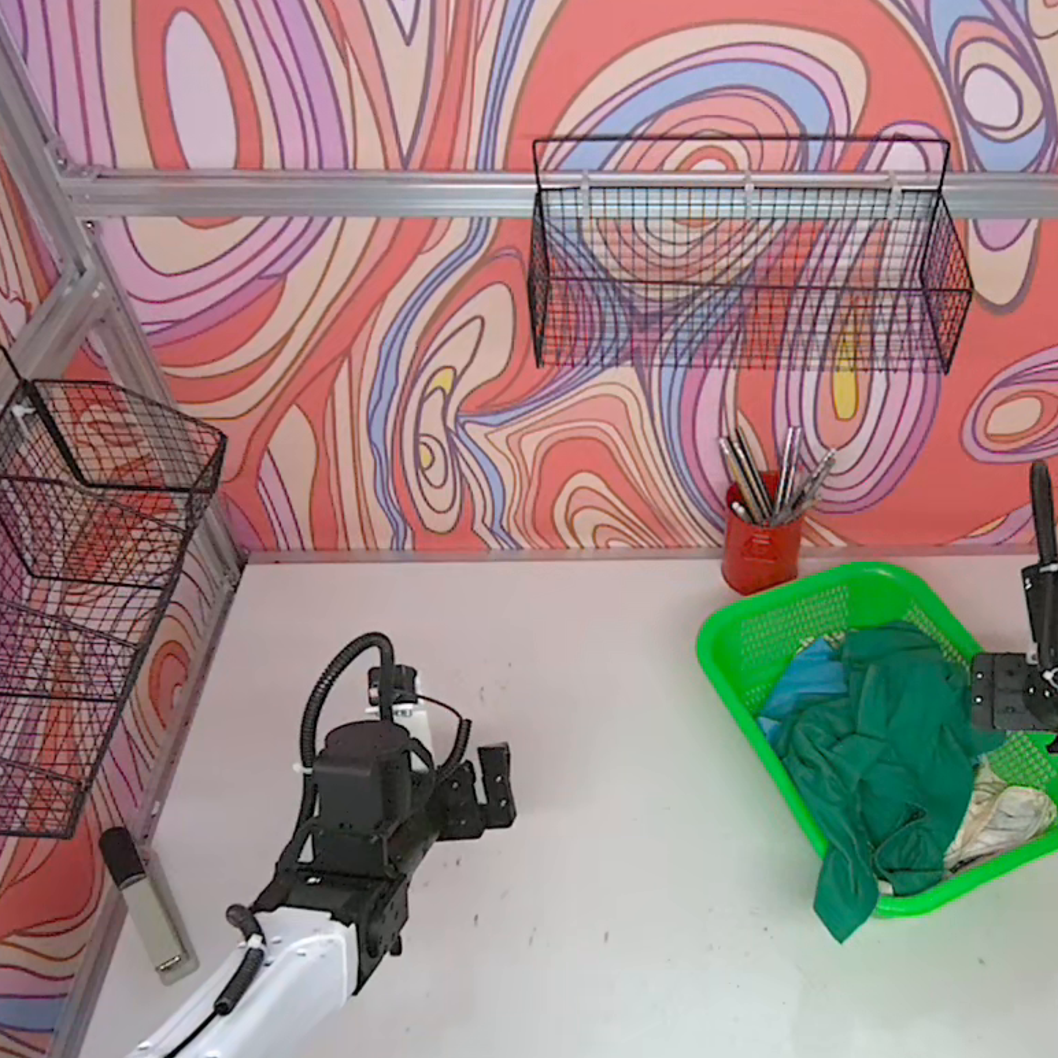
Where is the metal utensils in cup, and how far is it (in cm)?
(769, 499), 118.1 cm
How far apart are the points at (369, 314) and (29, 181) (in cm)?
30.5
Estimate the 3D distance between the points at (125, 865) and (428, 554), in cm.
51.3
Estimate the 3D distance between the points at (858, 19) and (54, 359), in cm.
74.8
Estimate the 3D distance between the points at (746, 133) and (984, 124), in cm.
21.7
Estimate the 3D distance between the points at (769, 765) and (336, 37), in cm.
73.3
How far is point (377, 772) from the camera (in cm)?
67.0
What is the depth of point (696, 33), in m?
0.856
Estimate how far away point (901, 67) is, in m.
0.878
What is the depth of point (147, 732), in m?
1.089
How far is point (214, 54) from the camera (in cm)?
85.4
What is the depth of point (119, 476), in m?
1.021
